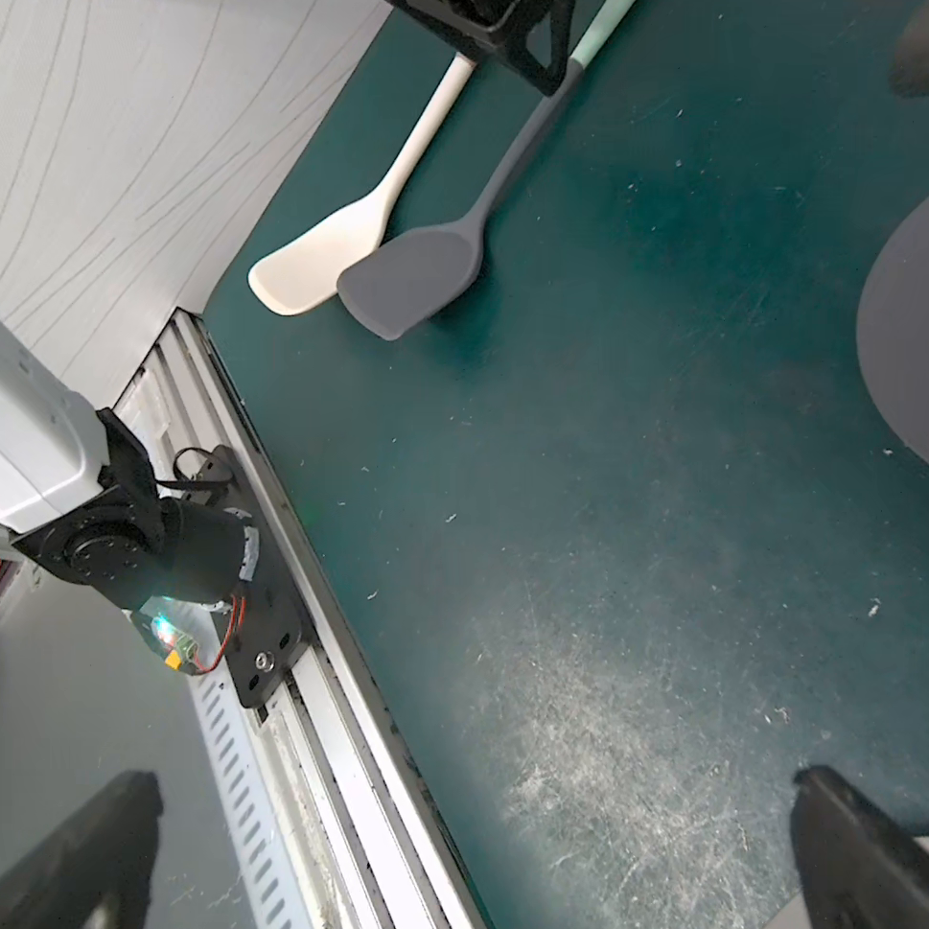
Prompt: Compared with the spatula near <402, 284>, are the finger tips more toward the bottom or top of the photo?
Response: bottom

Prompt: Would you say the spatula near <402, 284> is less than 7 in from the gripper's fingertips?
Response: nope

